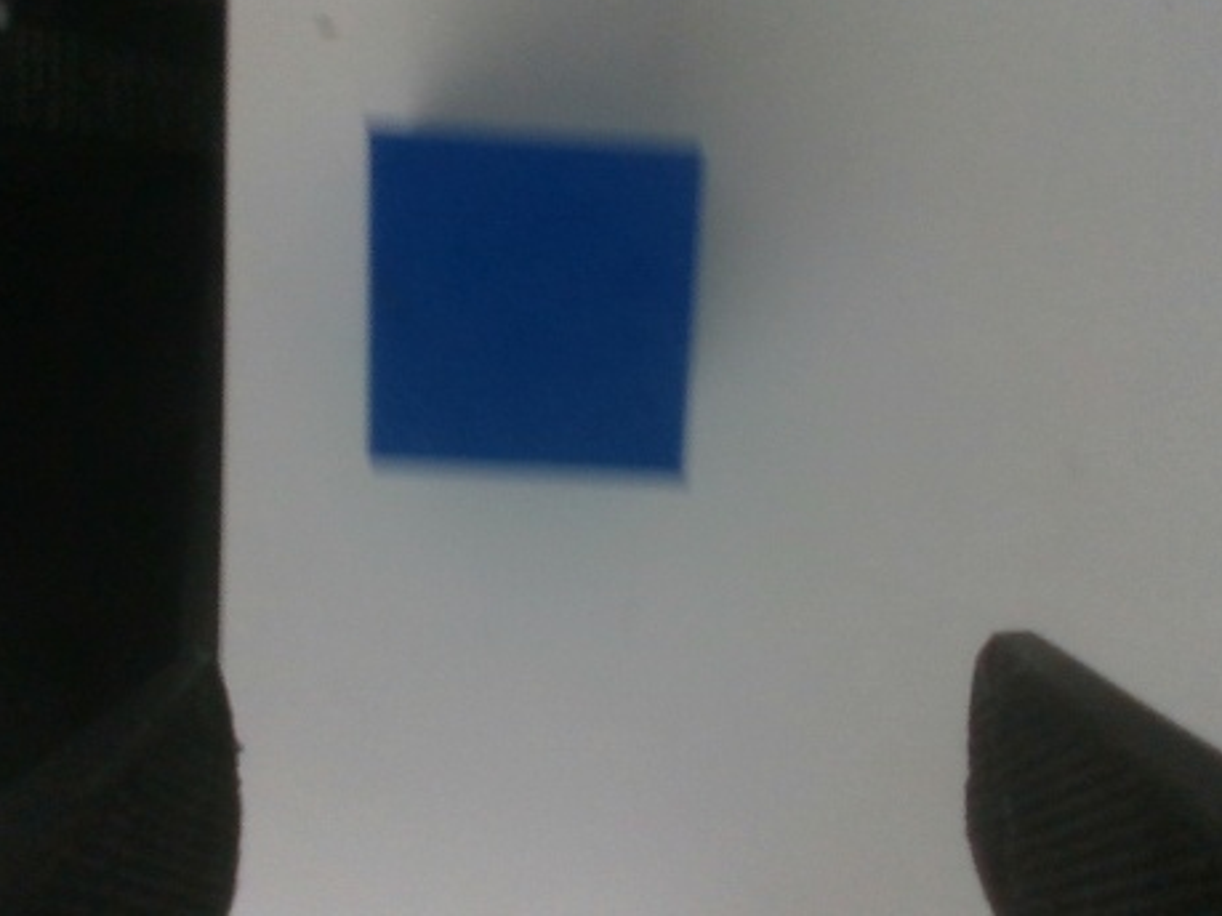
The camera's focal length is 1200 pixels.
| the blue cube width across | 4.8 centimeters |
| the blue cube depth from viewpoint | 18.0 centimeters |
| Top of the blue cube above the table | 5.6 centimeters |
